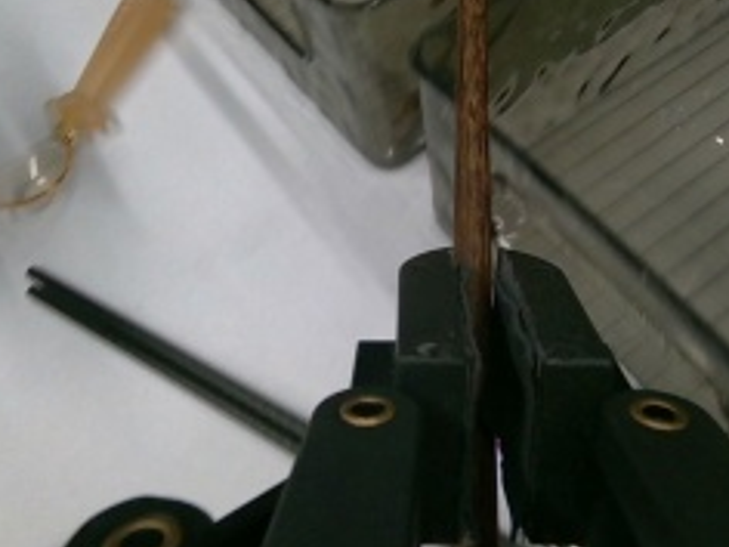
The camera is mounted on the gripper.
Distance, the surface at (x=597, y=186) to the chopstick near (x=471, y=69)? Reply in plain English. -> Around 5 inches, point to point.
Can you tell if the chopstick near (x=471, y=69) is more than 10 inches away from the camera? -> no
which of the surface at (x=597, y=186) and the surface at (x=440, y=13) does the camera see from farther away
Reply in plain English. -> That would be the surface at (x=597, y=186).
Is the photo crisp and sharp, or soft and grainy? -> The photo is soft and slightly grainy, with blurry details in the background.
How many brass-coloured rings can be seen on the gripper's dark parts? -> Three rings
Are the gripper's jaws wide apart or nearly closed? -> The jaws are nearly closed, with a thin brown stick between them.
